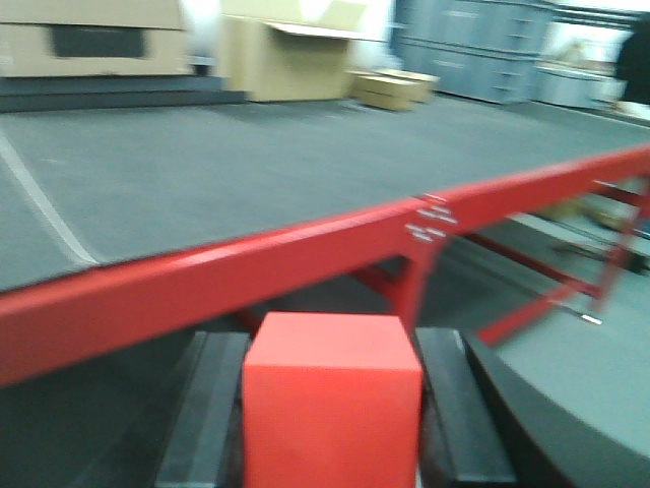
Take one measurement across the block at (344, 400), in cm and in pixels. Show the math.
Actual size ≈ 3.3 cm
Opposite edges: (243, 400), (420, 400)
Apparent size = 420 − 243 = 177 px
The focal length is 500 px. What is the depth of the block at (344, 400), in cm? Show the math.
Depth = focal length × actual size / apparent size = 500 × 3.3 / 177 = 9.3 cm
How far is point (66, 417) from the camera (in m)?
1.426
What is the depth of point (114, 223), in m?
0.744
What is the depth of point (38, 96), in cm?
124.2
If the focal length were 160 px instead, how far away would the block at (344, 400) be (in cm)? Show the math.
Depth = focal length × actual size / apparent size = 160 × 3.3 / 177 = 3.0 cm
